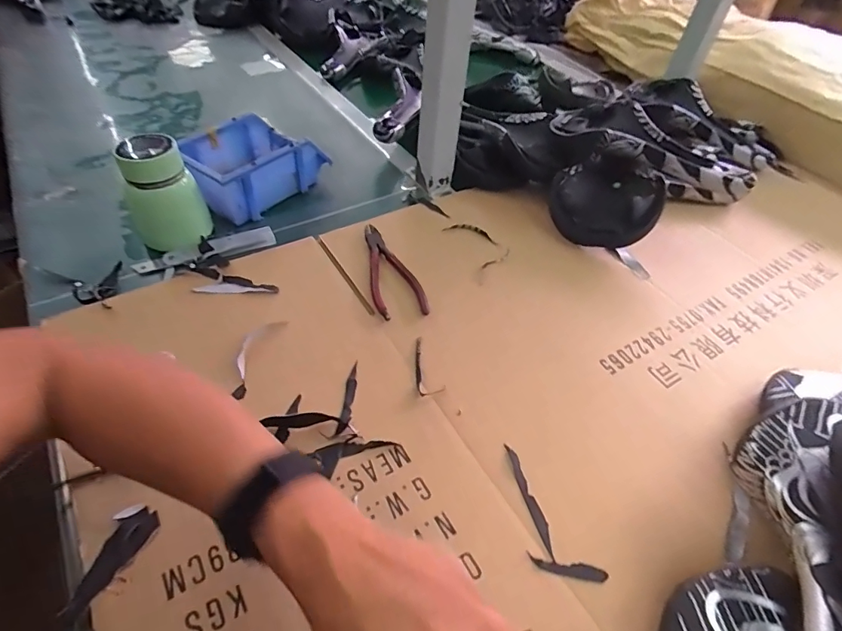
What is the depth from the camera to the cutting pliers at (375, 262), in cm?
54.3
